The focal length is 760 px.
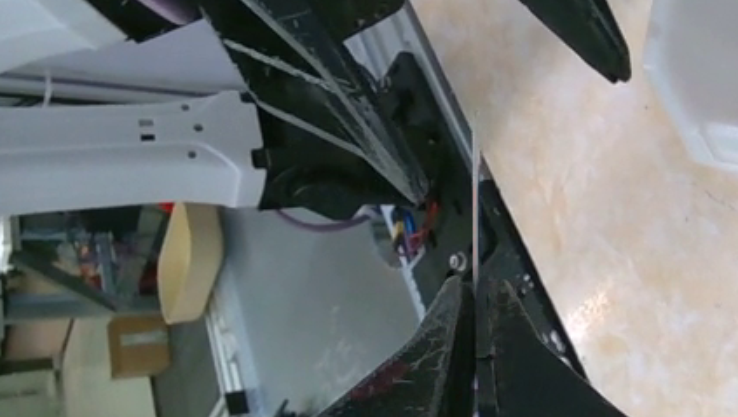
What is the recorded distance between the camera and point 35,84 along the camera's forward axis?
51.4 centimetres

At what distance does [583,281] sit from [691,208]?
3.72 inches

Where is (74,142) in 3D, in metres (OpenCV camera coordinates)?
(-0.166, -0.039, 0.468)

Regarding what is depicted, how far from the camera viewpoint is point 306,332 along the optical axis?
0.800 m

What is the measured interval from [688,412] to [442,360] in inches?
13.30

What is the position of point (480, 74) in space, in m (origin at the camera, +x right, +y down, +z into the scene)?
(0.083, -0.098, 0.546)

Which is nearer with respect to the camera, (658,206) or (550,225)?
(658,206)

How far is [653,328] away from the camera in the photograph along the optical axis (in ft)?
1.326

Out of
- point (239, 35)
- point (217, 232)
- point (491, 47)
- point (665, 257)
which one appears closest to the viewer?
point (239, 35)

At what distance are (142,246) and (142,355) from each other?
2.072 ft

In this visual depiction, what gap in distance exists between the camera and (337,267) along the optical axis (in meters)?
0.740

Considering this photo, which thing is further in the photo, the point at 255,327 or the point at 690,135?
the point at 255,327

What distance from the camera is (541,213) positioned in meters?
0.488

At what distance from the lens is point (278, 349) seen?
858 mm

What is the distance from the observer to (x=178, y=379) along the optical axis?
12.549ft

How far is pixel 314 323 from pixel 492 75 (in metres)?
0.351

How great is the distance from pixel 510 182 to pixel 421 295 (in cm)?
13.4

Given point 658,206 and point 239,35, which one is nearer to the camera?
point 239,35

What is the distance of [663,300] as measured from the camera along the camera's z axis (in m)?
0.397

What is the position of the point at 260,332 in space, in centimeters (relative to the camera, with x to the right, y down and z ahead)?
(-11.9, 14.2, 90.7)

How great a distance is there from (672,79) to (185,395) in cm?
366.6

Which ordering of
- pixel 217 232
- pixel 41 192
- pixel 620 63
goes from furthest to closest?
pixel 217 232 → pixel 41 192 → pixel 620 63

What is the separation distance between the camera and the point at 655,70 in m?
0.307
